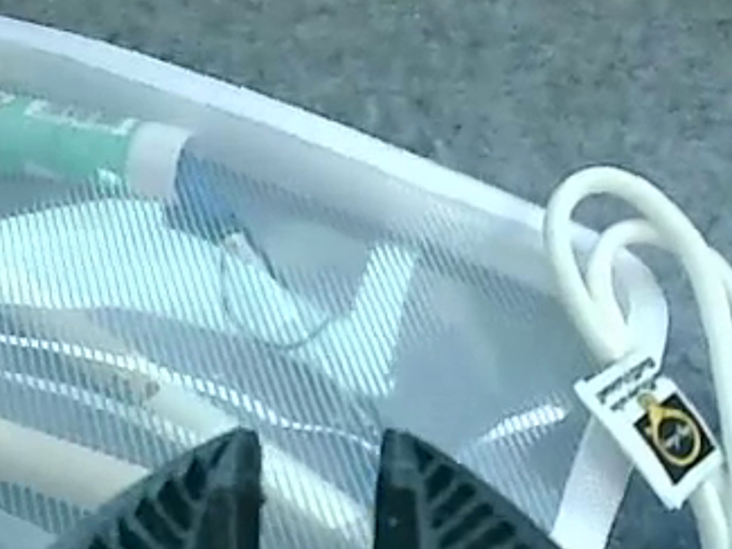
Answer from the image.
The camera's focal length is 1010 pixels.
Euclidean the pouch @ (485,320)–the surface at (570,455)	4.1 centimeters
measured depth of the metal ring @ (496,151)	not in the image
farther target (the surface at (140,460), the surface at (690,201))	the surface at (690,201)
